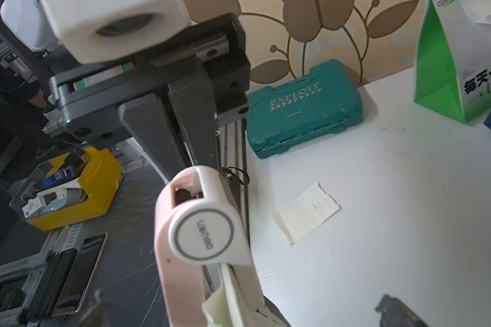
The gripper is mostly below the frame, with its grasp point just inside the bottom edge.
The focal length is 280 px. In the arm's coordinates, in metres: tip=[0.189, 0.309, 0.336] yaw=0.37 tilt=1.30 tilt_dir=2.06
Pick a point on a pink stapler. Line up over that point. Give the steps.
Pink stapler: at (200, 234)
Where the gripper would land: (240, 319)
Error right in the image ≈ -0.006 m
Error up in the image ≈ 0.021 m
Image right, in the arm's axes = (cos(yaw), sin(yaw)) = (cos(0.37), sin(0.37)) = (0.932, 0.362)
Image up, in the arm's axes = (-sin(yaw), cos(yaw)) = (-0.362, 0.932)
Move = error right * image right + error up * image up = -0.006 * (0.932, 0.362) + 0.021 * (-0.362, 0.932) = (-0.013, 0.017) m
Goal = tip + move = (0.189, 0.309) + (-0.013, 0.017) = (0.176, 0.326) m
Length of the move = sqrt((-0.013)^2 + 0.017^2) = 0.021 m
Lined up already (within 0.02 m)? 0.021 >= 0.02, so no
